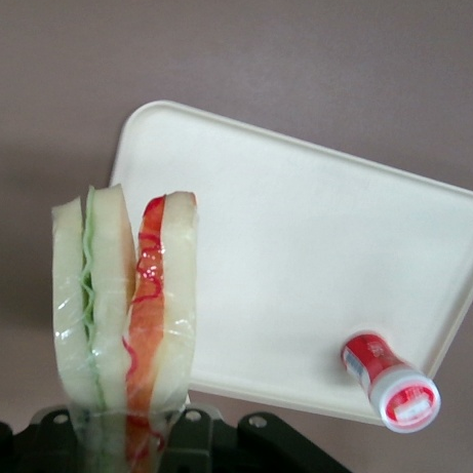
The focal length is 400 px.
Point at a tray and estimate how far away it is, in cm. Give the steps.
Position in the image: (327, 244)
Endpoints: (248, 399), (323, 148)
Size in the image = sqrt((323 - 248)^2 + (399 - 148)^2) = 262 px
Actual size: about 27.3 cm
Distance = focal length * actual size / size in the image = 400 * 27.3 / 262 = 41.7 cm
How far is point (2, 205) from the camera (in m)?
0.36
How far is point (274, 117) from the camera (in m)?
0.36
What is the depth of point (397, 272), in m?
0.40
